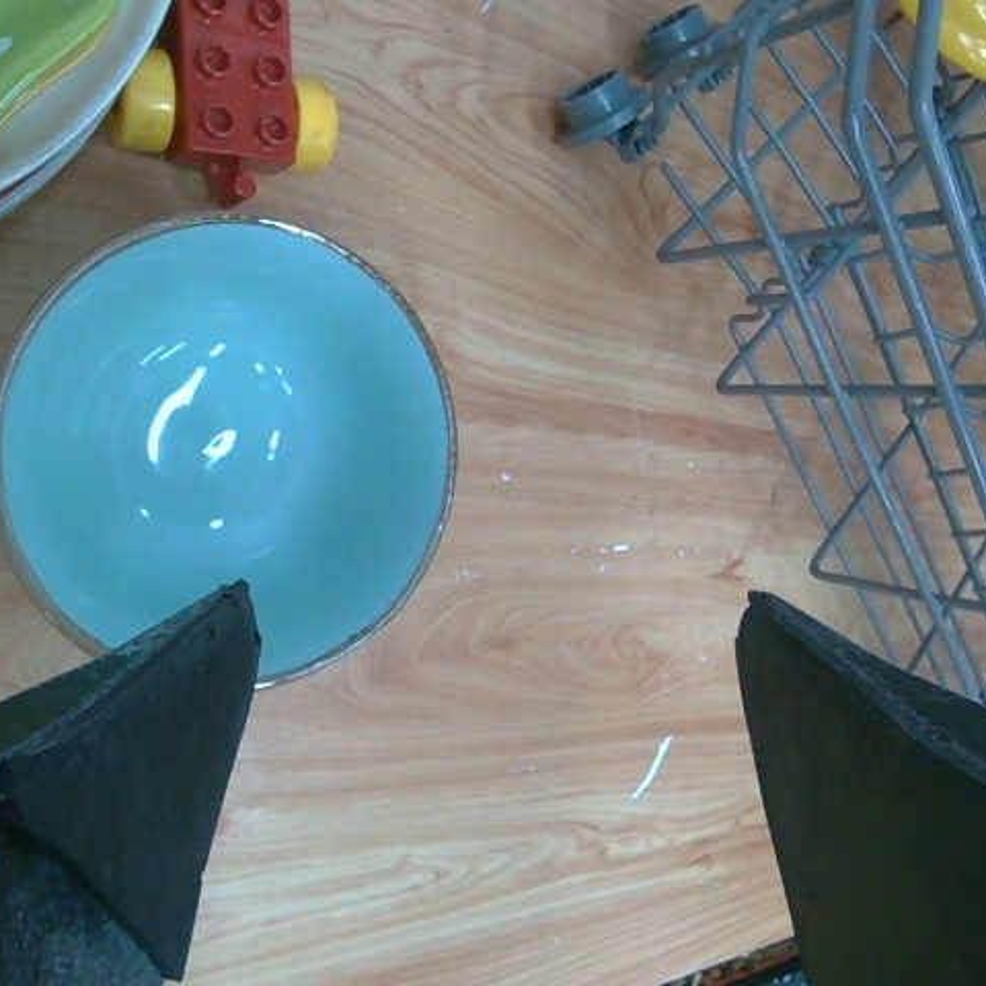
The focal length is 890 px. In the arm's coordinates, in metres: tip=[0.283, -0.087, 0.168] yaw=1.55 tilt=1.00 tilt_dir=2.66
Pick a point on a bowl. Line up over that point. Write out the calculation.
Bowl: at (218, 450)
Where the gripper would land: (240, 542)
Gap right in the image ≈ -0.007 m
Gap up in the image ≈ 0.026 m
Image right, in the arm's axes = (cos(yaw), sin(yaw)) = (cos(1.55), sin(1.55)) = (0.021, 1.000)
Image up, in the arm's axes = (-sin(yaw), cos(yaw)) = (-1.000, 0.021)
Move = gap right × image right + gap up × image up = -0.007 × (0.021, 1.000) + 0.026 × (-1.000, 0.021) = (-0.026, -0.006) m
Goal = tip + move = (0.283, -0.087) + (-0.026, -0.006) = (0.257, -0.093) m
Distance to move = √((-0.026)² + (-0.006)²) = 0.027 m
Lined up already (within 0.02 m)? 0.027 ≥ 0.02, so no
